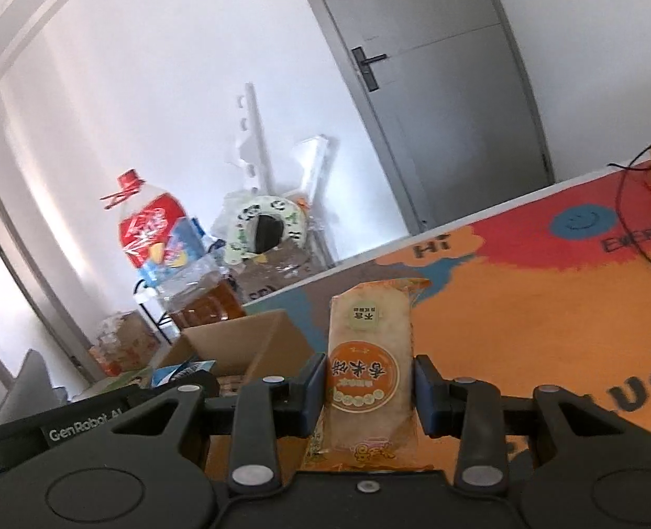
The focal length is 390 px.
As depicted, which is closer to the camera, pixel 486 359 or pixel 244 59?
pixel 486 359

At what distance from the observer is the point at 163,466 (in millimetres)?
57

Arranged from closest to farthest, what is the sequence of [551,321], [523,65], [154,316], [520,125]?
[551,321], [523,65], [520,125], [154,316]

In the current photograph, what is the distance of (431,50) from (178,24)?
130.2 cm

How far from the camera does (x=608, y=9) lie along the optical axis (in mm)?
729

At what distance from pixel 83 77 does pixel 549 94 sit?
2.513m

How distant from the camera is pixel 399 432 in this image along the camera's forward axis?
0.118 metres

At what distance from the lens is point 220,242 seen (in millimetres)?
1880

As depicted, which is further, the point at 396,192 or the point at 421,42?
the point at 396,192

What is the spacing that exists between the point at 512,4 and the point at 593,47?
633 millimetres

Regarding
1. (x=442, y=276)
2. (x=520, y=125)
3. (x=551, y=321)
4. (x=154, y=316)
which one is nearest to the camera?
(x=551, y=321)

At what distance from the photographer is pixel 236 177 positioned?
2.021 m

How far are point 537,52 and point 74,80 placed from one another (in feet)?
8.201

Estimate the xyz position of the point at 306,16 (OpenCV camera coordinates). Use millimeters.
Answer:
(-122, -1192, 1613)

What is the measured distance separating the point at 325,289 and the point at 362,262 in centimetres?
7.4

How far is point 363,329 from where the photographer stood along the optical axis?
14.3 centimetres

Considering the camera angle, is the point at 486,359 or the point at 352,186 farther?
the point at 352,186

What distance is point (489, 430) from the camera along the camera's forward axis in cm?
6.8

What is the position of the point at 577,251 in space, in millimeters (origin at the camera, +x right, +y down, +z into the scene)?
(290, -17, 386)

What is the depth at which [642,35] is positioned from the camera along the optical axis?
0.645 meters

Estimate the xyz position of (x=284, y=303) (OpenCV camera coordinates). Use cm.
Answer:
(-6.5, 6.1, 61.7)

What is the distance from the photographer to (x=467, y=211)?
200.2 cm

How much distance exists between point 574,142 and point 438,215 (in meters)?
0.830
